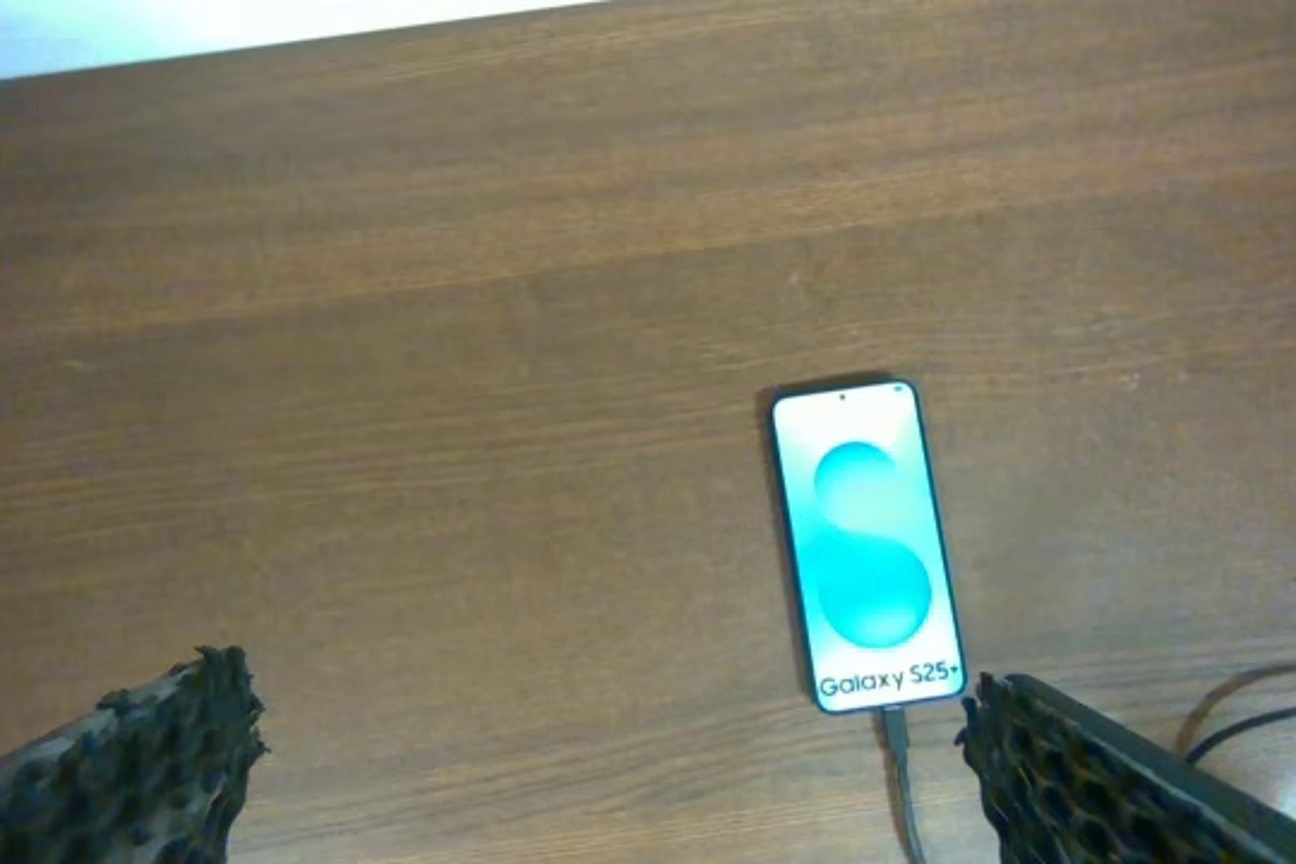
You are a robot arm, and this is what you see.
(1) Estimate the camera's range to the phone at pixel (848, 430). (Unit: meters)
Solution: 0.39 m.
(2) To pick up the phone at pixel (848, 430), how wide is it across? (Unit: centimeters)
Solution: 8 cm.
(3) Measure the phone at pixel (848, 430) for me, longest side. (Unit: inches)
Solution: 6 in.
